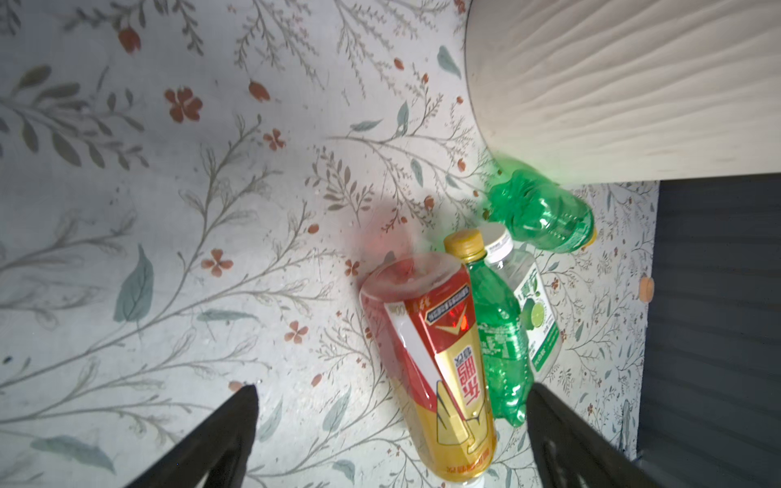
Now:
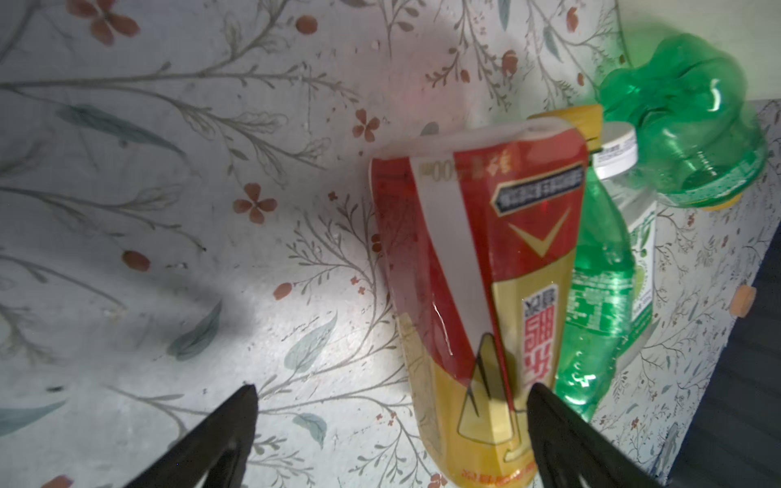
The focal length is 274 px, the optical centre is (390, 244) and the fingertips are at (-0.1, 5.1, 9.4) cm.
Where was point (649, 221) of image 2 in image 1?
[534, 275]
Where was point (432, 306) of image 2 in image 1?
[407, 372]
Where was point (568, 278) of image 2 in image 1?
[476, 338]
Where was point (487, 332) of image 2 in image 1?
[438, 380]
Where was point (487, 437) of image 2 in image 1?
[454, 441]
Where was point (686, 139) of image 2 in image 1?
[538, 226]
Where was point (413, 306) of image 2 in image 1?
[396, 368]
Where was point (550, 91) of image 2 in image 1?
[458, 207]
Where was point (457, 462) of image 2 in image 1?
[442, 463]
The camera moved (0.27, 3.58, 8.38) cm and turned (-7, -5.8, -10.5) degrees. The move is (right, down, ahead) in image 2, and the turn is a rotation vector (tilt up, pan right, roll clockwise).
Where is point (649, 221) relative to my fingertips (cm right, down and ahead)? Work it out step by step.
In image 1: (534, 275)
Lens distortion: small
Corrected for the turn = (534, 275) rotated by (7, 5.8, 10.5) degrees = (564, 272)
Shift in x = 564 - 649 = -85 px
Pixels from centre = 564 - 390 = 174 px
Depth = (focal length × move right - pixels from centre × move ahead) / shift = (274 × 0.27 - 174 × 8.38) / (-85) = (73.98 - 1458.12) / (-85) = -1384.14 / (-85) = 16.3 cm
Right of the camera = (x - centre x) × depth / focal length = (649 - 390) × 16.3 / 274 = 15.4 cm
Down from the camera = (y - centre y) × depth / focal length = (221 - 244) × 16.3 / 274 = -1.4 cm
From the fingertips = (right, down, depth) - fingertips = (15.4, -1.4, 16.3) - (-0.1, 5.1, 9.4) = (15.5, -6.5, 6.9) cm
If I closed now, would that point be between the fingertips? no
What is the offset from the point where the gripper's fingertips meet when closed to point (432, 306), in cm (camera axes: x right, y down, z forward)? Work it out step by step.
In image 1: (407, 372)
Lens distortion: small, but non-square pixels can throw off triangulation
Depth by eye ≈ 9.0 cm
Right of the camera = (x - centre x) × depth / focal length = (432 - 390) × 9.0 / 274 = 1.4 cm
Down from the camera = (y - centre y) × depth / focal length = (306 - 244) × 9.0 / 274 = 2.0 cm
From the fingertips = (right, down, depth) - fingertips = (1.4, 2.0, 9.0) - (-0.1, 5.1, 9.4) = (1.5, -3.1, -0.4) cm
If I closed now, would that point be between the fingertips? no
